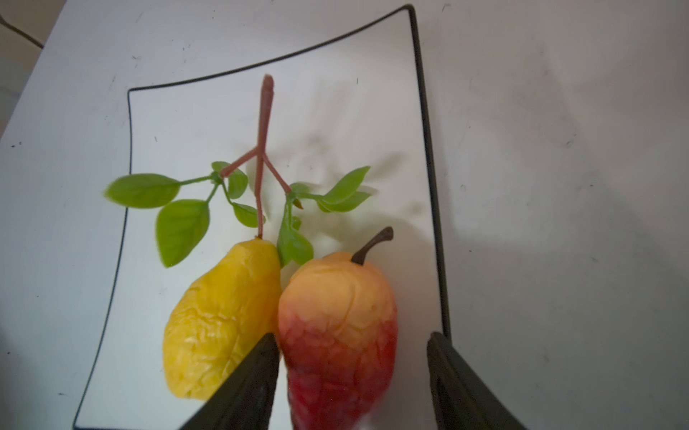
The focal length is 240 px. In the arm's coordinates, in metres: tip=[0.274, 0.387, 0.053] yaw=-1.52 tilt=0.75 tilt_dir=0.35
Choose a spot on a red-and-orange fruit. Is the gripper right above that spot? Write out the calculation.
Red-and-orange fruit: pixel (336, 323)
Going straight down, the gripper lands at: (349, 347)
Gap right in the picture ≈ 0.000 m
Gap up in the picture ≈ 0.011 m
Picture right, in the arm's axes = (cos(yaw), sin(yaw)) = (cos(-1.52), sin(-1.52)) = (0.051, -0.999)
Picture up, in the arm's axes = (-sin(yaw), cos(yaw)) = (0.999, 0.051)
Move = gap right × picture right + gap up × picture up = 0.000 × (0.051, -0.999) + 0.011 × (0.999, 0.051) = (0.011, 0.001) m
Goal = tip + move = (0.274, 0.387) + (0.011, 0.001) = (0.285, 0.388) m
Length of the move = √(0.011² + 0.001²) = 0.011 m
Lined up (within 0.02 m)? 0.011 < 0.02, so yes
